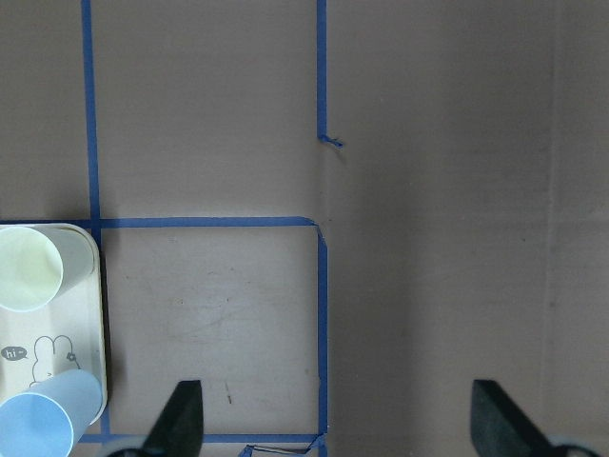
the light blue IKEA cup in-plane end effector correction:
Left by 28.2 centimetres, down by 16.7 centimetres
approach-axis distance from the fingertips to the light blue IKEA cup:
27.5 centimetres
